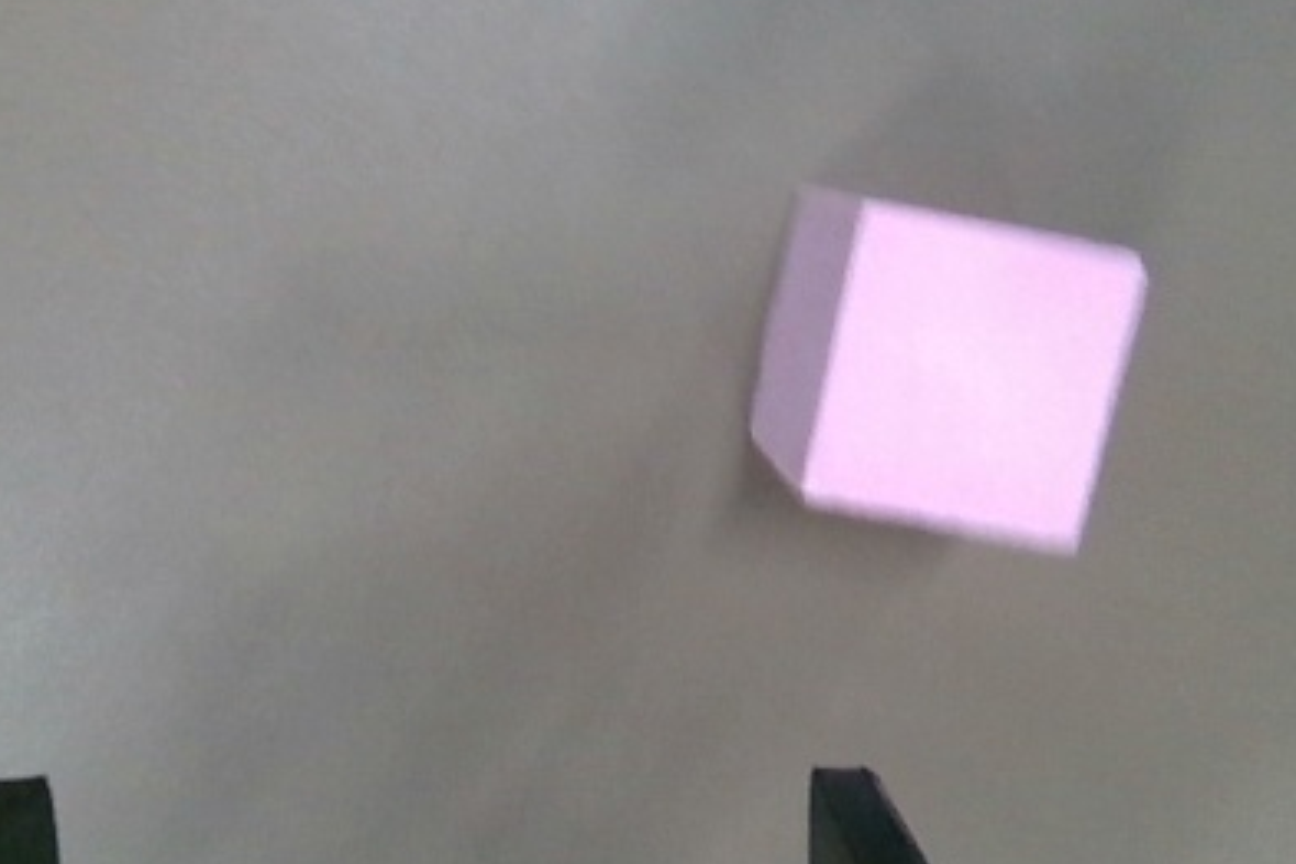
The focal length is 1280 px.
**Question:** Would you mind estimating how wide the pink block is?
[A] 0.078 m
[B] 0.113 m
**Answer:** [A] 0.078 m

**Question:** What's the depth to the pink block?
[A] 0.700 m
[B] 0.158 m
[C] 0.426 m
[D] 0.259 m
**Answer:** [D] 0.259 m

